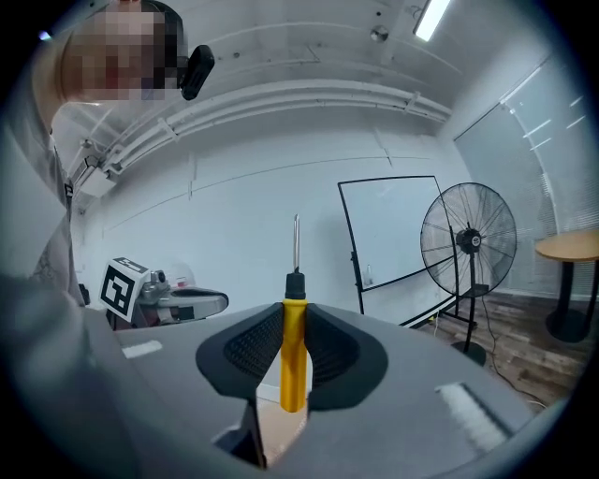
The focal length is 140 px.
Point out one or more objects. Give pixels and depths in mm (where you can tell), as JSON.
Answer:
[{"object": "whiteboard", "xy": [393, 235], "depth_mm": 1030}, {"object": "screwdriver", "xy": [295, 349]}]

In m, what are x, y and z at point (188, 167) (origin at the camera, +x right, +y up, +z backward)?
(-1.437, 0.914, -1.474)

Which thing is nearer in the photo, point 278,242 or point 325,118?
point 278,242

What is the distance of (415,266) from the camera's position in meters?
0.995

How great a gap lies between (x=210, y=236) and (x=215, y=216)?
0.716 feet

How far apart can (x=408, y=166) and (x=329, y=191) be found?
1.169 meters

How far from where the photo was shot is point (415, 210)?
3.459 ft

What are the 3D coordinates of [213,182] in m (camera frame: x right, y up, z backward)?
(-0.974, 0.631, -1.439)

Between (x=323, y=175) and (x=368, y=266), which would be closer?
(x=368, y=266)

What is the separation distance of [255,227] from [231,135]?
135.3 centimetres

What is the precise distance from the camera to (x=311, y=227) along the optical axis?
1.352 m

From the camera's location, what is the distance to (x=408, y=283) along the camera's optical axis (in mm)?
1244

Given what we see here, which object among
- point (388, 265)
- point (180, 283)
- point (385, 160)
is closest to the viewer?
point (388, 265)

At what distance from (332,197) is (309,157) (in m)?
0.546

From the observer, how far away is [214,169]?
1464mm

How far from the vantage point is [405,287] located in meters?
1.239

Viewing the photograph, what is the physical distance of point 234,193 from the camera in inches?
55.70

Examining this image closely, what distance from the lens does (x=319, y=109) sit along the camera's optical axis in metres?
1.575
